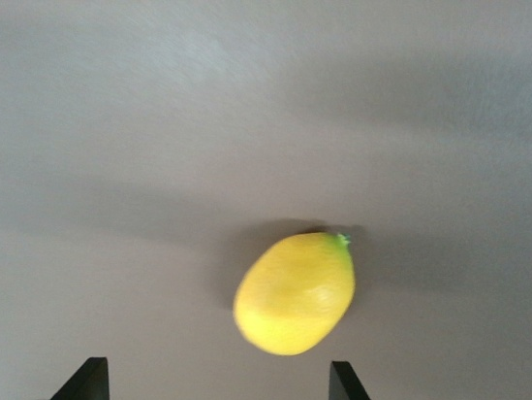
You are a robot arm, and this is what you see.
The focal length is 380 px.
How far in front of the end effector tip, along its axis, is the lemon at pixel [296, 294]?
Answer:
54 mm from the fingertips.
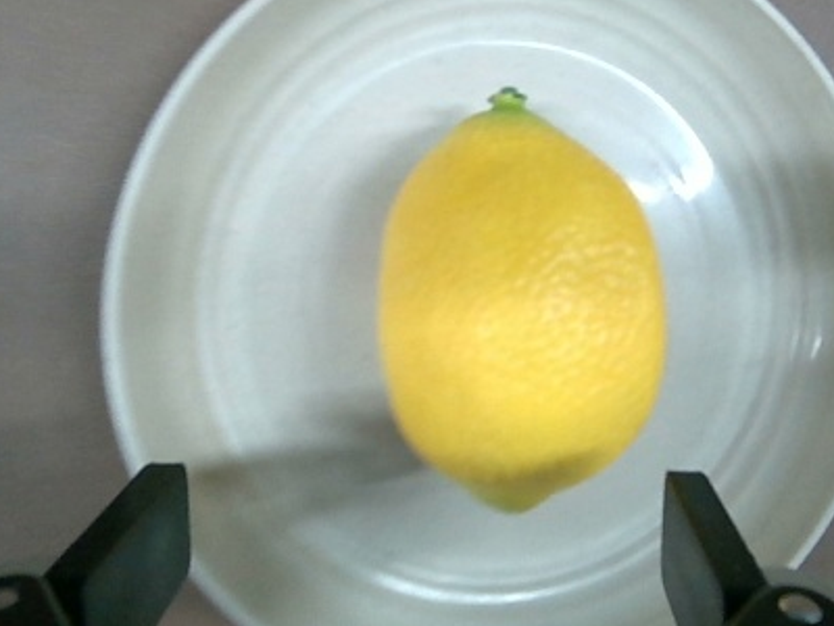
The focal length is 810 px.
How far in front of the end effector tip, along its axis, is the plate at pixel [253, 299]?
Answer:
33 mm from the fingertips.
